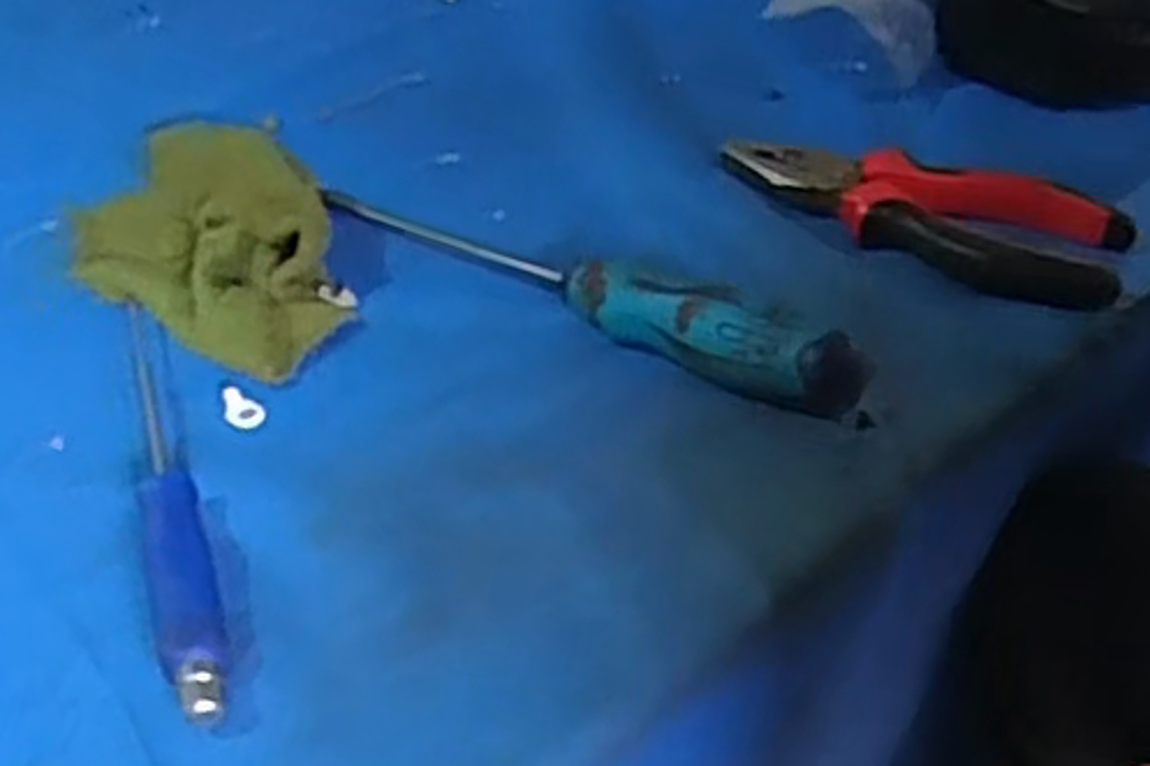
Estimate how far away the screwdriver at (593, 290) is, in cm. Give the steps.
Opposite edges: (322, 194), (864, 390)
True size parallel to the image plane ≈ 20.5 cm
Size in the image = sqrt((864 - 322)^2 + (390 - 194)^2) = 576 px
Focal length ≈ 1360 px
Depth = focal length * true size / size in the image = 1360 * 20.5 / 576 = 48.4 cm
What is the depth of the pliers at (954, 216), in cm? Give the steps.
Opposite edges: (720, 158), (1131, 250)
True size parallel to the image plane ≈ 16.0 cm
Size in the image = sqrt((1131 - 720)^2 + (250 - 158)^2) = 421 px
Depth = focal length * true size / size in the image = 1360 * 16.0 / 421 = 51.7 cm
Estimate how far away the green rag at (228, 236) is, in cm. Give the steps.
Opposite edges: (147, 137), (345, 326)
True size parallel to the image plane ≈ 10.3 cm
Size in the image = sqrt((345 - 147)^2 + (326 - 137)^2) = 274 px
Depth = focal length * true size / size in the image = 1360 * 10.3 / 274 = 51.1 cm
